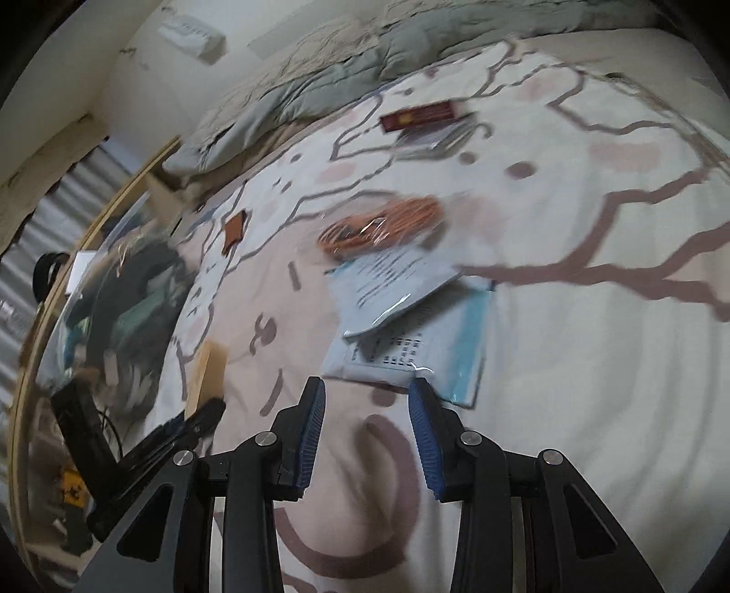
Measured from the camera, point (213,314) is 31.3 cm away.
Behind the blue pouch at (429,351), at a greater camera distance, sits the white pouch at (388,278), by 3.2 cm.
Relative to the camera, point (332,382) sits at a depth of 15.6 cm.
The depth of point (526,273) is 12.4 cm.
Judging by eye, point (223,115) is 64.5 cm from the camera.
The estimated depth of point (249,299) from the camera is 27.0 cm.
The estimated depth of point (539,395) from the camera is 9.1 cm.
The estimated depth of point (368,509) from the camera is 10.0 cm.
